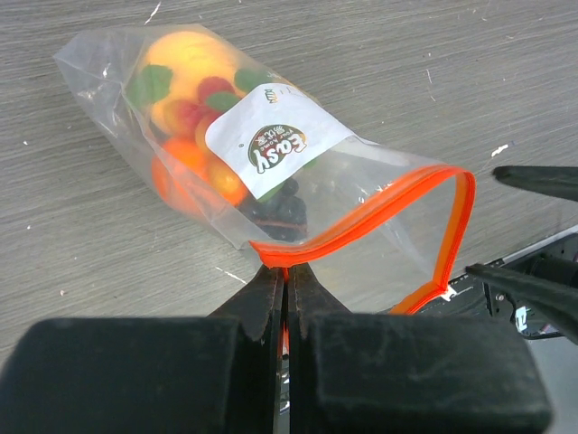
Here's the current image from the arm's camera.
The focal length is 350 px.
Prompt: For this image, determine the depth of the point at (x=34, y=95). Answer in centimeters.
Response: around 29.6 cm

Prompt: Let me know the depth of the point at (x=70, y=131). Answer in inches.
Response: around 12.1 in

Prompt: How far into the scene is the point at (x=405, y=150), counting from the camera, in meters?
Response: around 0.426 m

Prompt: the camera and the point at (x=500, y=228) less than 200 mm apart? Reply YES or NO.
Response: NO

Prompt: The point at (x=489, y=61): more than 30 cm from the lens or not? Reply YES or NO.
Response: YES

